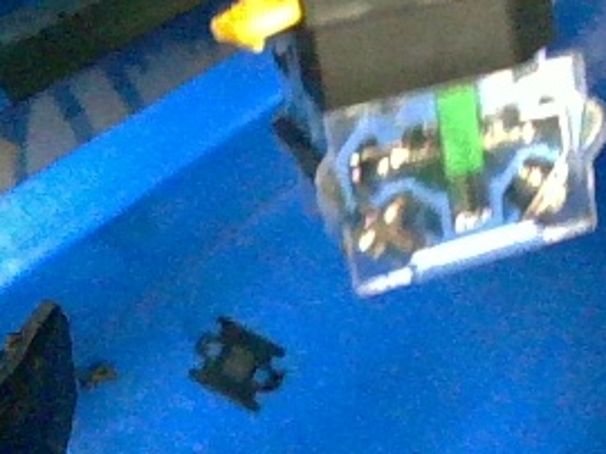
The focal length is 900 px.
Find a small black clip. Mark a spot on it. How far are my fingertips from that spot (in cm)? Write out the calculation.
Where the fingertips would meet: at (429, 353), depth ≈ 10.0 cm
Small black clip: at (236, 365), depth ≈ 35.6 cm
Ahead = object depth - fingertip depth = 35.6 - 10.0 = 25.6 cm
Right of the fingertips ≈ -5.7 cm
Down from the fingertips ≈ 6.2 cm
Straight-line distance = √(ahead² + right² + down²) = √(25.6² + (-5.7)² + 6.2²) = 26.9 cm
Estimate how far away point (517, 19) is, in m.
0.099
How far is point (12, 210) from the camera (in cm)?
18.3
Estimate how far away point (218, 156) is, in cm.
22.0
